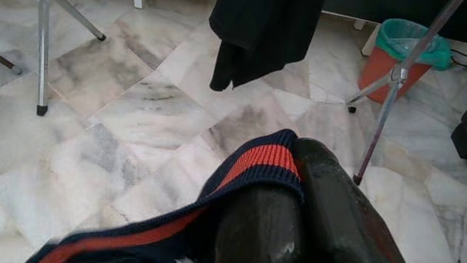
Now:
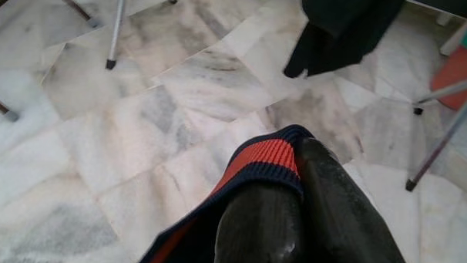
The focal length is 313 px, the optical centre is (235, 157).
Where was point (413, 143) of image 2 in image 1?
[353, 140]
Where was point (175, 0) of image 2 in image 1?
[103, 37]
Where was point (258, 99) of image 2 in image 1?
[200, 122]
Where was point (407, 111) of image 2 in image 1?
[342, 111]
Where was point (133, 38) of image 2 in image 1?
[64, 80]
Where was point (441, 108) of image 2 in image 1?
[371, 103]
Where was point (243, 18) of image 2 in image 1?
[174, 46]
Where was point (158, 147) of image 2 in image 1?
[104, 187]
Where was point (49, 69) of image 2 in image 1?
out of view
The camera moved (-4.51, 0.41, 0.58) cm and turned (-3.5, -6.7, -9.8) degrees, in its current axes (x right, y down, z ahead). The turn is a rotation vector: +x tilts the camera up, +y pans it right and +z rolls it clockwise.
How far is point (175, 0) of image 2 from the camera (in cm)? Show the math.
Match in image 1: (103, 37)
Lens distortion: small
Corrected for the turn = (103, 37) rotated by (3.5, 6.7, 9.8) degrees = (164, 2)
Shift in x = 164 - 175 = -11 px
Pixels from centre = 164 - 235 = -71 px
Depth = (focal length × move right - pixels from centre × move ahead) / shift = (313 × (-4.51) - (-71) × 0.58) / (-11) = (-1411.63 - (-41.18)) / (-11) = -1370.45 / (-11) = 124.6 cm
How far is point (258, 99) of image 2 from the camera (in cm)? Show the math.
Match in image 1: (200, 122)
Lens distortion: small
Corrected for the turn = (200, 122) rotated by (3.5, 6.7, 9.8) degrees = (245, 100)
Shift in x = 245 - 258 = -13 px
Pixels from centre = 245 - 235 = 10 px
Depth = (focal length × move right - pixels from centre × move ahead) / shift = (313 × (-4.51) - 10 × 0.58) / (-13) = (-1411.63 - 5.8) / (-13) = -1417.43 / (-13) = 109.0 cm
